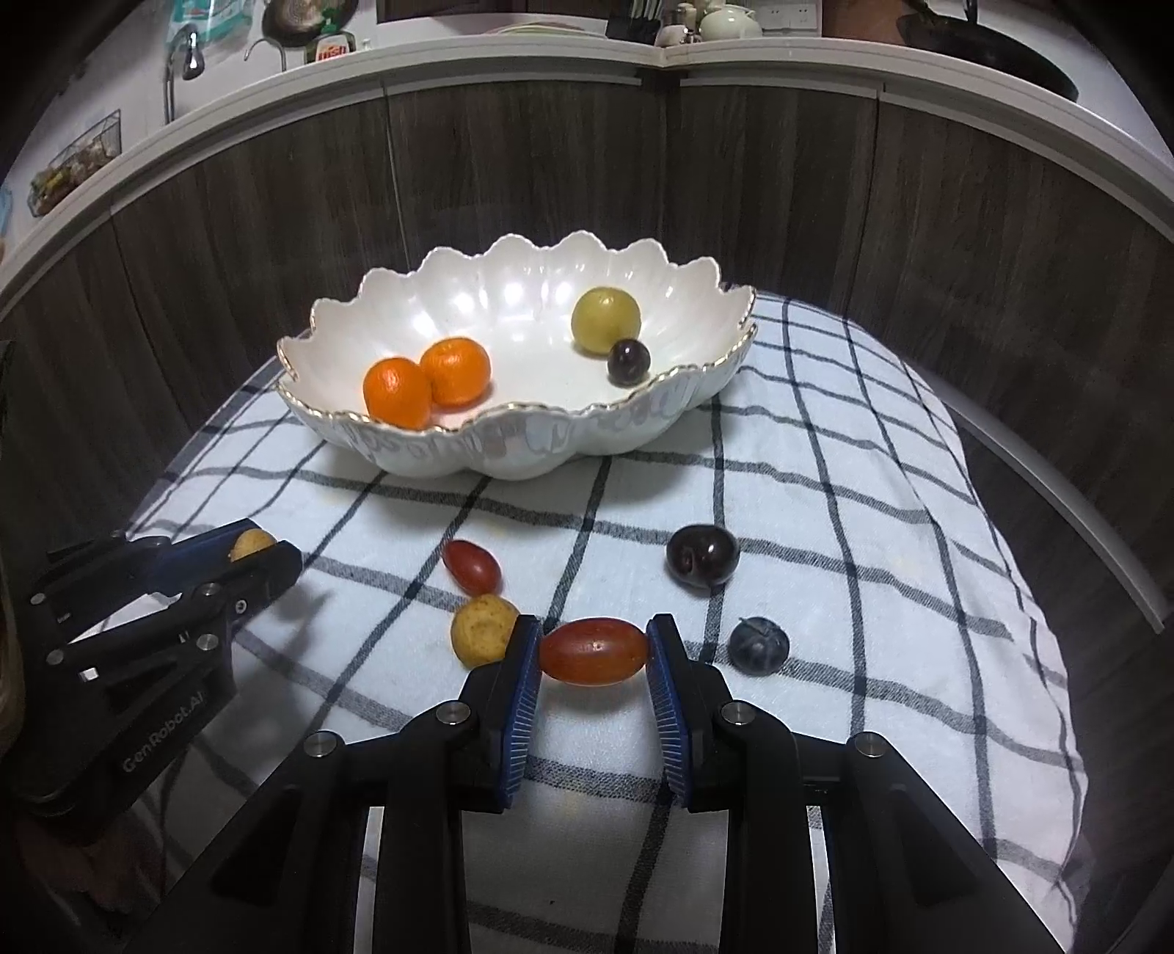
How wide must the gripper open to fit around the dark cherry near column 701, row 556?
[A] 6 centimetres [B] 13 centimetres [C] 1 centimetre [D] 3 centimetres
[D]
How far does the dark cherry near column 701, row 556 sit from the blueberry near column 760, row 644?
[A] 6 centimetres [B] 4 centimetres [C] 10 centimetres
[B]
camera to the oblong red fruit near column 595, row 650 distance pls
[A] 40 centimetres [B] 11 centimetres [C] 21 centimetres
[B]
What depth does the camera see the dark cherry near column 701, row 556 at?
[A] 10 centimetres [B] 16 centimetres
[B]
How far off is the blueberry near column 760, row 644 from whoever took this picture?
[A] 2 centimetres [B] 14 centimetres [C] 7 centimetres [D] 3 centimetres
[B]
